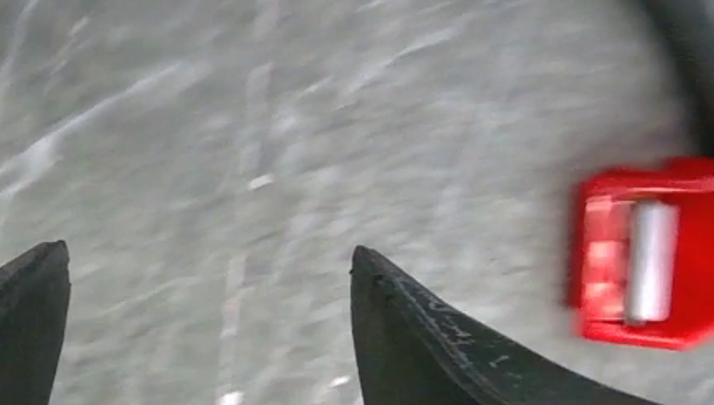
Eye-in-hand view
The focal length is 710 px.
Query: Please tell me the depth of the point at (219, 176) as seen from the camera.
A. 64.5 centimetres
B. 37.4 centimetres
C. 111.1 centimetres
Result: B
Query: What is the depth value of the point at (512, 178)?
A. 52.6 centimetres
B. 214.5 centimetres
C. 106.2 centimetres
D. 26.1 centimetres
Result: A
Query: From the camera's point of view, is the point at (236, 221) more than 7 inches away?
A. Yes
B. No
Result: A
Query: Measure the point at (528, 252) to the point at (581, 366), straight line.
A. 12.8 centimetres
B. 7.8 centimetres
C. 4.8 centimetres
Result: A
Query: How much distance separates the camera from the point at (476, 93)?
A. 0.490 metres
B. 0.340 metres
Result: A
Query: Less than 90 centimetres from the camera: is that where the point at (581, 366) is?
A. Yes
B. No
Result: A
